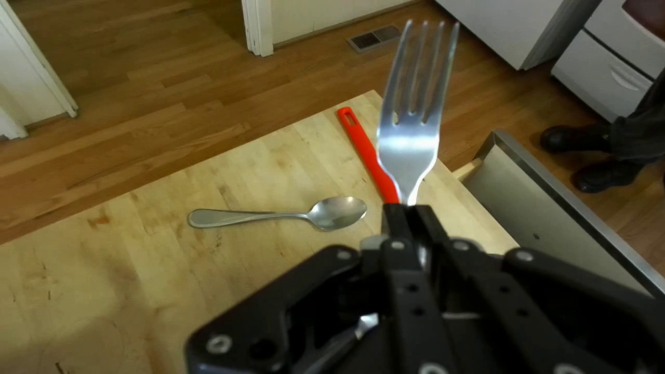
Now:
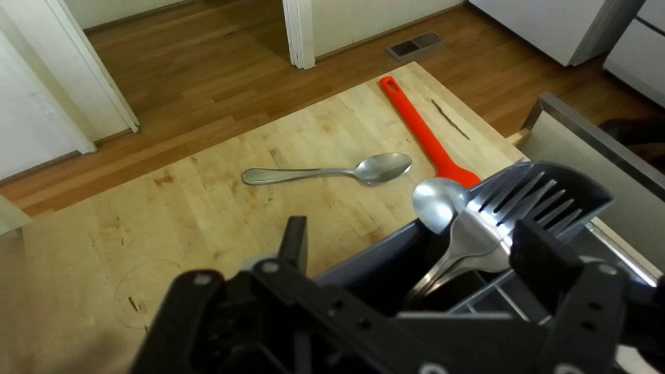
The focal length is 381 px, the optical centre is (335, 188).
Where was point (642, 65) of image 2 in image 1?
[585, 74]
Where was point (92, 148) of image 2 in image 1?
[22, 133]
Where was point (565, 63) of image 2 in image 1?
[517, 67]
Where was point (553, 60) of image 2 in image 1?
[506, 63]
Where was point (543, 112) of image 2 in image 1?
[495, 145]
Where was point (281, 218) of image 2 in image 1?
[230, 268]
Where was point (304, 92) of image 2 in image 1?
[260, 81]
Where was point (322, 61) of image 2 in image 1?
[280, 49]
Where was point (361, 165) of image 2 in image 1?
[315, 209]
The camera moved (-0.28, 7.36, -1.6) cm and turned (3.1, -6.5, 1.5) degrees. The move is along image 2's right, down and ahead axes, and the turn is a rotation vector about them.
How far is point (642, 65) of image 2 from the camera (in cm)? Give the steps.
Same point in image 1: (585, 74)
Lens distortion: small
With the camera's turn undone = (585, 74) rotated by (-3.1, 6.5, -1.5) degrees = (644, 80)
Shift in y = 80 - 65 = 15 px
Pixels from centre = 80 - 188 = -108 px
Depth = (focal length · move down - pixels from centre · move ahead) / shift = (381 · 7.36 - (-108) · (-1.6)) / 15 = (2804.16 - 172.8) / 15 = 2631.36 / 15 = 175.4 cm
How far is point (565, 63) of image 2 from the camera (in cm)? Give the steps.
Same point in image 1: (517, 67)
Lens distortion: small
With the camera's turn undone = (517, 67) rotated by (-3.1, 6.5, -1.5) degrees = (567, 77)
Shift in y = 77 - 63 = 14 px
Pixels from centre = 77 - 188 = -111 px
Depth = (focal length · move down - pixels from centre · move ahead) / shift = (381 · 7.36 - (-111) · (-1.6)) / 14 = (2804.16 - 177.6) / 14 = 2626.56 / 14 = 187.6 cm
